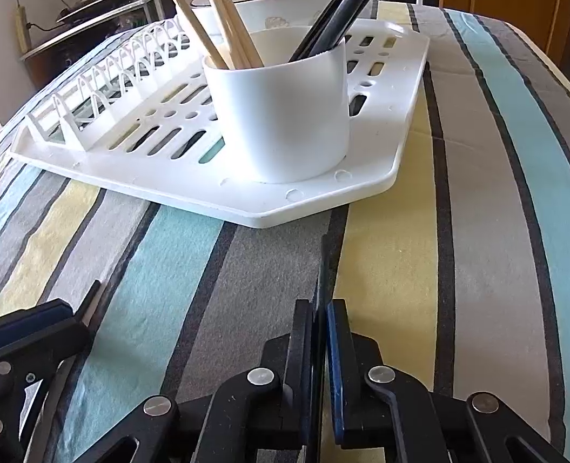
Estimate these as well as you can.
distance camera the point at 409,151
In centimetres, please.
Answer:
18.4cm
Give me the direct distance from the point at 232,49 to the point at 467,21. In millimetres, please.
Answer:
383mm
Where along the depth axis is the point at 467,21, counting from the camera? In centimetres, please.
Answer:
33.8cm
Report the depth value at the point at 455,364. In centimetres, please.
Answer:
10.8cm
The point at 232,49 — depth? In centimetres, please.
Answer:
15.2cm
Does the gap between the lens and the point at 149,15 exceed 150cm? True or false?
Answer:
False
